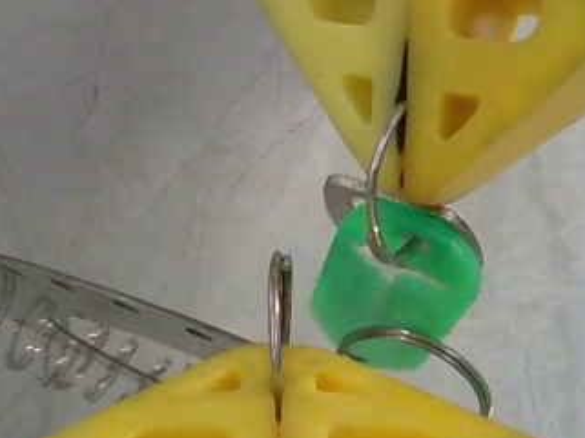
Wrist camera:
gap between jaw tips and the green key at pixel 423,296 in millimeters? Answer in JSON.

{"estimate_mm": 24}

